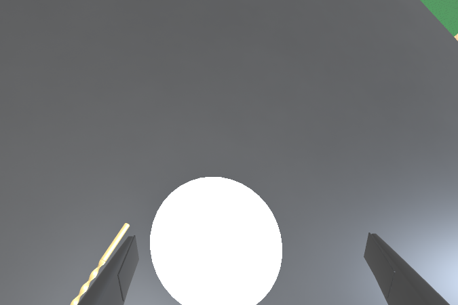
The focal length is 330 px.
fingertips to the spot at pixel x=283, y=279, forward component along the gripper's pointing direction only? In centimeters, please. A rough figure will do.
Approximately 5 cm.
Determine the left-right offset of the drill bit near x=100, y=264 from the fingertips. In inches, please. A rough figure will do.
About 3 in left, I think.
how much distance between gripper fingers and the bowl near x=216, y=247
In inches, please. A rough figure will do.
3 in from the fingertips.
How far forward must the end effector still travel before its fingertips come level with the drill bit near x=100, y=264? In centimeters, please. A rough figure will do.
I'd say 3 cm.
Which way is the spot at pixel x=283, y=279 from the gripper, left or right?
That's right.
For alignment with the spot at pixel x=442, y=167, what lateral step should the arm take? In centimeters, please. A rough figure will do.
20 cm right, approximately.
